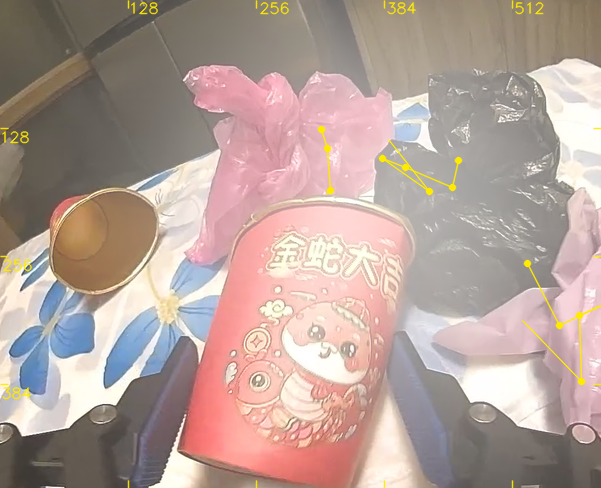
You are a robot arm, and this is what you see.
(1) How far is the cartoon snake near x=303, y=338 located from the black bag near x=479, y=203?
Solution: ~76 millimetres
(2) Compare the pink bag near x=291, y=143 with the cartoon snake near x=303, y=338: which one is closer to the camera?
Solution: the cartoon snake
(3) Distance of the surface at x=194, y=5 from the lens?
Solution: ~634 millimetres
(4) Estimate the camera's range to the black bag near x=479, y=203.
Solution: ~118 millimetres
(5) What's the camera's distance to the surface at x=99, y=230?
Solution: ~225 millimetres
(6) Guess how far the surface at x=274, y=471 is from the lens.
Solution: ~80 millimetres
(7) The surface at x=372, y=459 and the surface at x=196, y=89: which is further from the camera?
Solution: the surface at x=196, y=89
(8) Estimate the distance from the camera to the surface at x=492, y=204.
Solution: ~116 millimetres
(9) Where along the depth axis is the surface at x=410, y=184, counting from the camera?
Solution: ~133 millimetres
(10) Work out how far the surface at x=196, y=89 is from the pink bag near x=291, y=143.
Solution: ~48 millimetres
